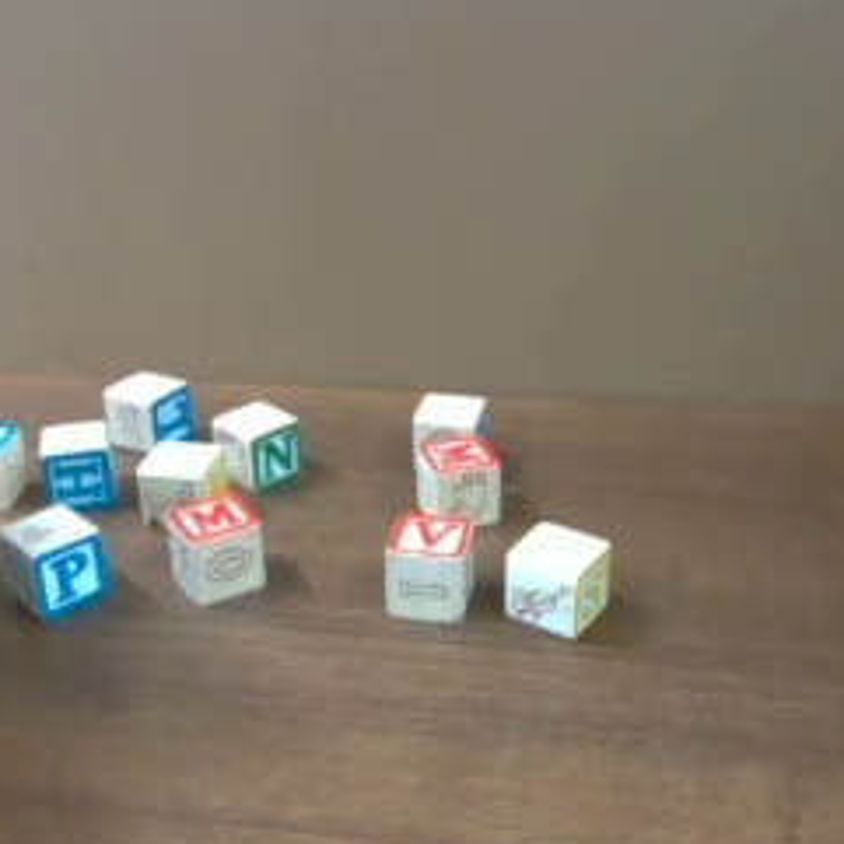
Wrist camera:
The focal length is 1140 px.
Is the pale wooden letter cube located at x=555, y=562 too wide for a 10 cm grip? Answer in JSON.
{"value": false}

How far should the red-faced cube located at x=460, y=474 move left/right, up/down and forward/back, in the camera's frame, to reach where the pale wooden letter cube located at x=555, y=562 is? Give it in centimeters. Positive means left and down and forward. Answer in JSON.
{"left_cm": -3.5, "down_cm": 3.0, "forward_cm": -6.6}

